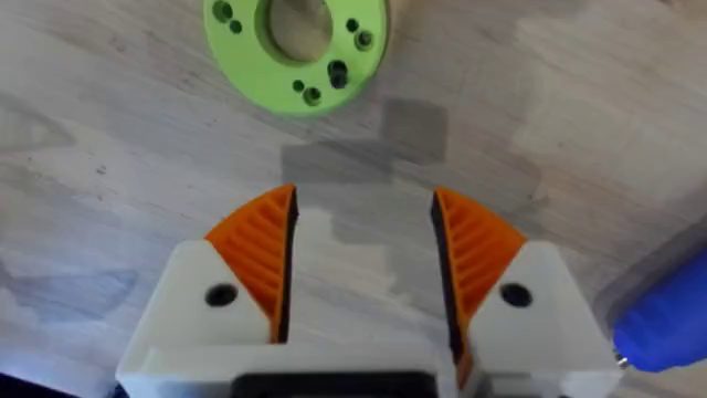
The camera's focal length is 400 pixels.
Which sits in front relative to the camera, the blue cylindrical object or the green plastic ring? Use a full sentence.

Of the blue cylindrical object and the green plastic ring, the one in front from the camera's view is the green plastic ring.

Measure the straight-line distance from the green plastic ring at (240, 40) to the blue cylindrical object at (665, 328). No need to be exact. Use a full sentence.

The blue cylindrical object at (665, 328) lies at a distance from the green plastic ring at (240, 40) of about 30 centimeters.

